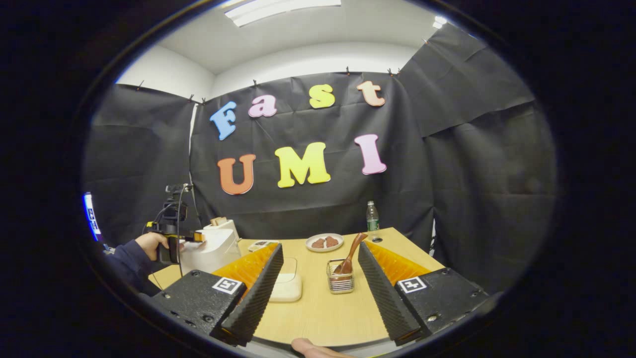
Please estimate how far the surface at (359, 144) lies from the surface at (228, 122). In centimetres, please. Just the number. 104
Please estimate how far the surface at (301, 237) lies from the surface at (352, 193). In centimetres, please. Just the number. 46
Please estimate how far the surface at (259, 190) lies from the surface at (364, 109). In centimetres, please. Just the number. 100
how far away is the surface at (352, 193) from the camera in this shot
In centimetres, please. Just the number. 97
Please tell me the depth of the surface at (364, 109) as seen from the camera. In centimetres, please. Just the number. 102
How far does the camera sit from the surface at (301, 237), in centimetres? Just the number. 98
